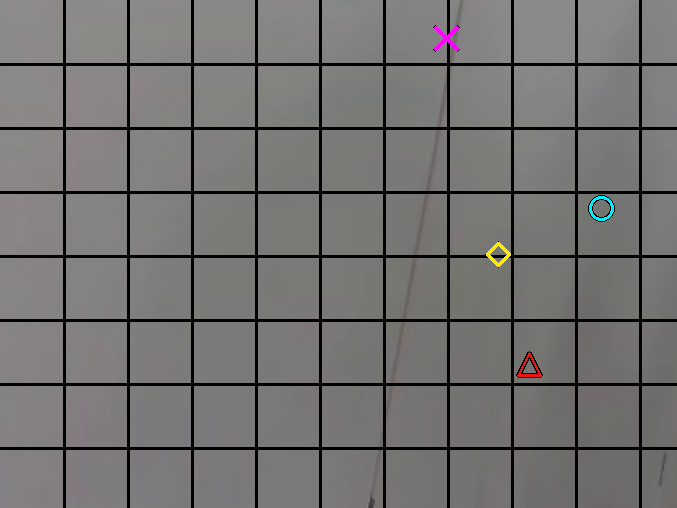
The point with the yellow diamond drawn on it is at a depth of 73 cm.
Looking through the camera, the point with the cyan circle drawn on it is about 91 cm away.
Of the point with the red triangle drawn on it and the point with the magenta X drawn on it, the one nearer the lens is the point with the magenta X drawn on it.
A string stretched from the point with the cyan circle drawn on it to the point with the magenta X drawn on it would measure 35 cm.
